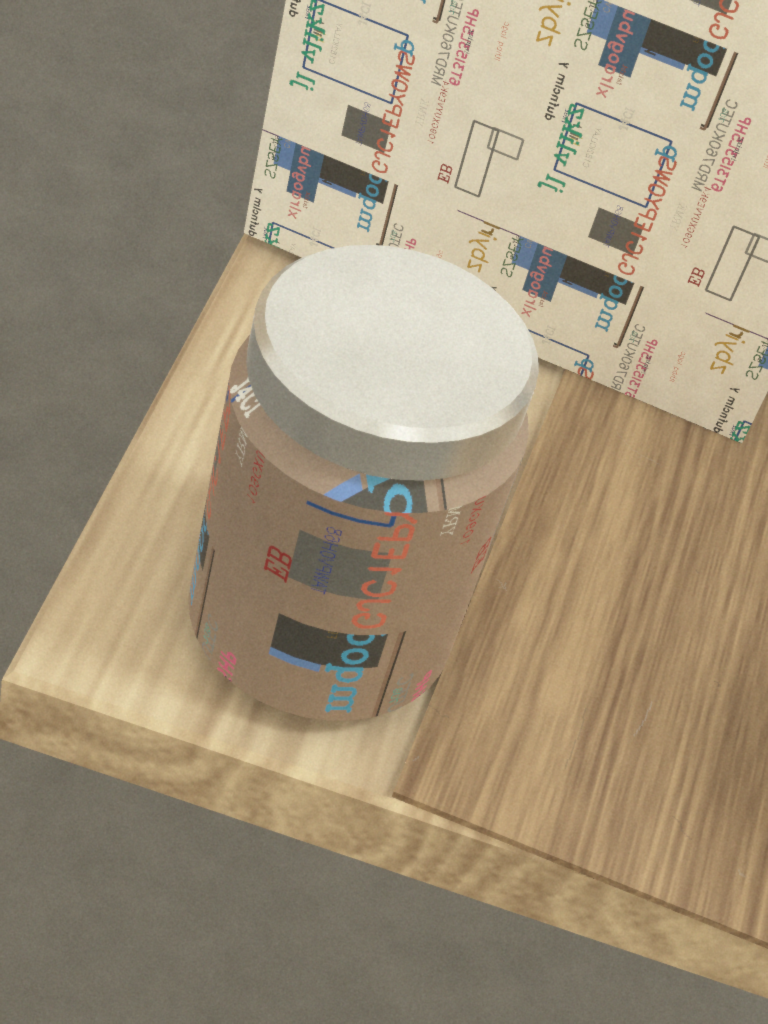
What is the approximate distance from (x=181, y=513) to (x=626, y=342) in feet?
0.473

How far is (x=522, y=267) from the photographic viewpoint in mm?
501

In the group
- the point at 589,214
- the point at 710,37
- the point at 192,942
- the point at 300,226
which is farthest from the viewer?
the point at 192,942

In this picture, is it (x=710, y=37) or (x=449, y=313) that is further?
(x=710, y=37)

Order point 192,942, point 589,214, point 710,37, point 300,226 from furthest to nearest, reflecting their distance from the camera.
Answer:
point 192,942, point 300,226, point 589,214, point 710,37

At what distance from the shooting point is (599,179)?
0.472 m

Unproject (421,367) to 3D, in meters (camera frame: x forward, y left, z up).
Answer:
(0.354, -0.008, 0.030)

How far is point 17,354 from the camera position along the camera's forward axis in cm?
174.2

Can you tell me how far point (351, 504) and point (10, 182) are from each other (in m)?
1.671

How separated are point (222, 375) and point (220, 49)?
180.4 cm

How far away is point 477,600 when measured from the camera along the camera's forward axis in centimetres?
44.8

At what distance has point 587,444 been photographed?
1.634 ft

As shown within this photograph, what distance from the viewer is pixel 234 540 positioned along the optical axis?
379mm

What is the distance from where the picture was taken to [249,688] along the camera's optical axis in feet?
1.321

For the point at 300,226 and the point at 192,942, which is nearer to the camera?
the point at 300,226

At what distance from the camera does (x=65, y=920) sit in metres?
1.326

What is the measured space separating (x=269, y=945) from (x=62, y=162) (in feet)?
3.313

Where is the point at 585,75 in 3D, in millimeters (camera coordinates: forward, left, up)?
(454, -53, 116)

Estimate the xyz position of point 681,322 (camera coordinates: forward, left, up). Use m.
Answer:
(0.492, -0.085, 0.054)

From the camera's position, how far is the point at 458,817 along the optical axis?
400 millimetres

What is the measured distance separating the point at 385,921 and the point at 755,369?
970 millimetres

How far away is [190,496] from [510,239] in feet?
0.401
